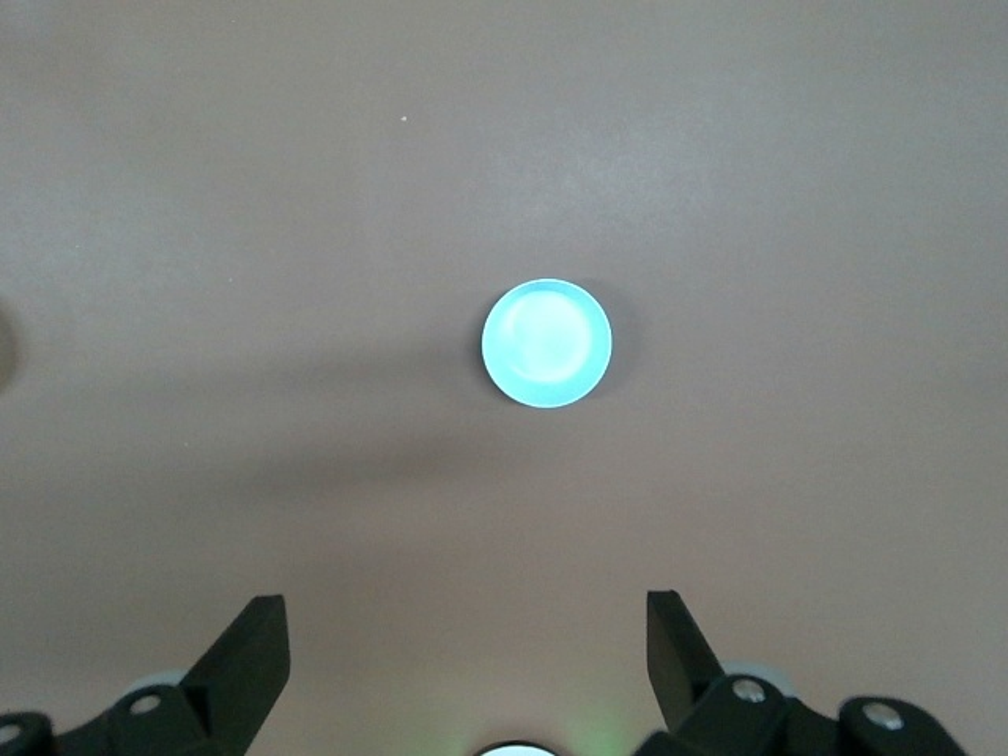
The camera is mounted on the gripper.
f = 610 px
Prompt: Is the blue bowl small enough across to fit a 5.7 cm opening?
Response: No

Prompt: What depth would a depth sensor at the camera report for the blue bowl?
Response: About 60.3 cm

